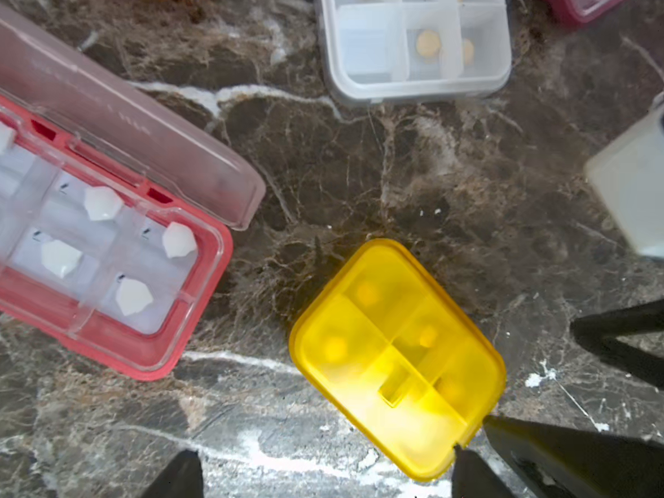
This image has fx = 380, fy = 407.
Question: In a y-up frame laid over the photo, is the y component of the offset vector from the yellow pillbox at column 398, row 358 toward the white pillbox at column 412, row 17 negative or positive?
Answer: positive

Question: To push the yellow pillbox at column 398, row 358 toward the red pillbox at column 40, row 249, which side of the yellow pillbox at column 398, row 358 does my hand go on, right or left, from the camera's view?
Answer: right

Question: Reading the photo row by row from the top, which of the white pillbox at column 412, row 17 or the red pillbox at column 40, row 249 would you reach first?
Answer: the white pillbox

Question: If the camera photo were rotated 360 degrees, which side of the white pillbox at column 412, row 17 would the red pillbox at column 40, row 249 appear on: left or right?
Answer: left

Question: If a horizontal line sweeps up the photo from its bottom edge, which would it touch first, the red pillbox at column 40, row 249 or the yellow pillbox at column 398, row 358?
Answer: the yellow pillbox

